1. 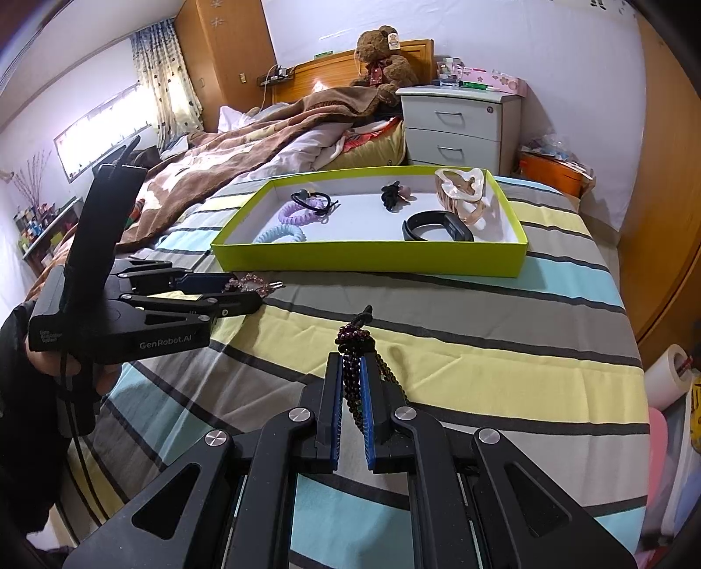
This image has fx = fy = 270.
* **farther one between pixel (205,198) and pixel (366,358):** pixel (205,198)
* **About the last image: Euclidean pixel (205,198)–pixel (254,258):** 53.1 centimetres
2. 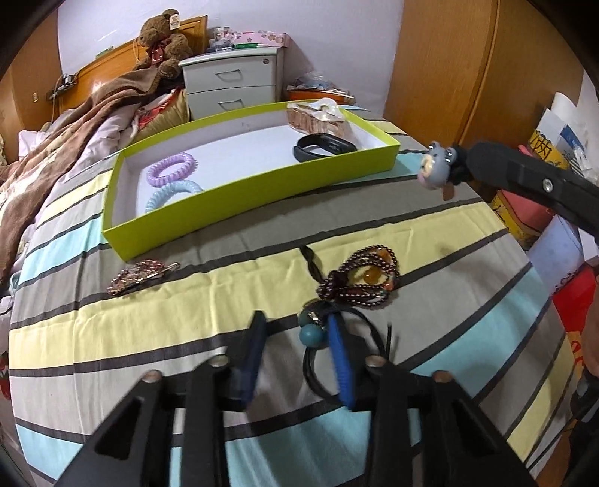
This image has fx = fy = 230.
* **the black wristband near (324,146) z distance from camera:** 23.2 centimetres
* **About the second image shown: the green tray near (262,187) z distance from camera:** 16.3 centimetres
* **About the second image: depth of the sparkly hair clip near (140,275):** 13.6 centimetres
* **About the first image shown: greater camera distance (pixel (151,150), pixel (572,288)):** pixel (151,150)
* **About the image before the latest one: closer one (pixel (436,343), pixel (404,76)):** pixel (436,343)
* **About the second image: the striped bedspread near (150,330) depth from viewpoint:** 11.8 centimetres
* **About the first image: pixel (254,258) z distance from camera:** 23.2 centimetres
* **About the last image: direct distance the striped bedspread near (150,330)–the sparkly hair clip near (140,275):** 4.1 centimetres
